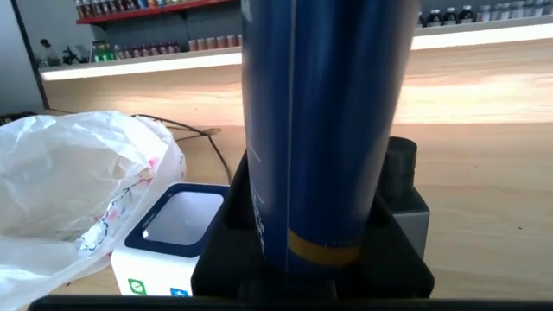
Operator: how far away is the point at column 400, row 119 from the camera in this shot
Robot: It's 55.9 cm away.
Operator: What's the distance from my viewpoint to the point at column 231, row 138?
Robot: The camera is 54.9 cm from the point at column 231, row 138.
